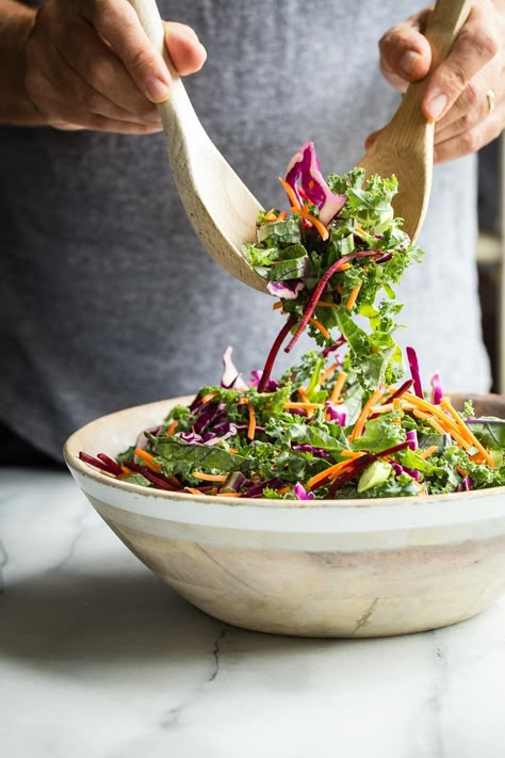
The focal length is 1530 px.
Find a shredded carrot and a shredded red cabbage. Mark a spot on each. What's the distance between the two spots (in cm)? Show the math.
Shredded carrot: at (467, 432), depth ≈ 95.8 cm
Shredded red cabbage: at (313, 183), depth ≈ 100.8 cm
Offset in the image plane ≈ 18.7 cm
Depth offset = 100.8 - 95.8 = 5.0 cm
Total distance = sqrt(offset in the image plane^2 + depth offset^2) = sqrt(18.7^2 + 5.0^2) = 19.4 cm
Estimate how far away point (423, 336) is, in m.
1.428
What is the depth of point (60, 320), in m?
1.356
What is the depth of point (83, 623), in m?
0.951
